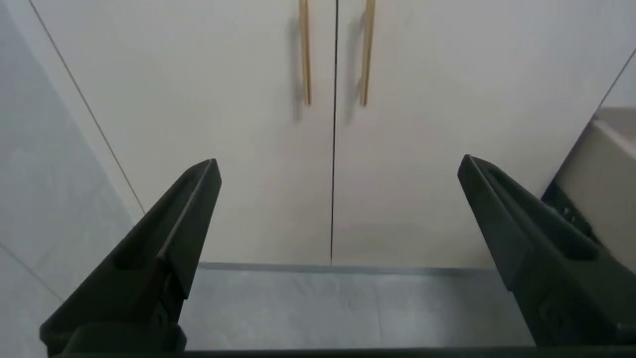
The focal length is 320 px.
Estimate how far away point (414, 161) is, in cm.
56.0
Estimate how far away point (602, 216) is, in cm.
50.2
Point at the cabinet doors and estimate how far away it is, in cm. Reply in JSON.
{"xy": [447, 148], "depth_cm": 54.1}
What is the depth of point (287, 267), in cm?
88.4
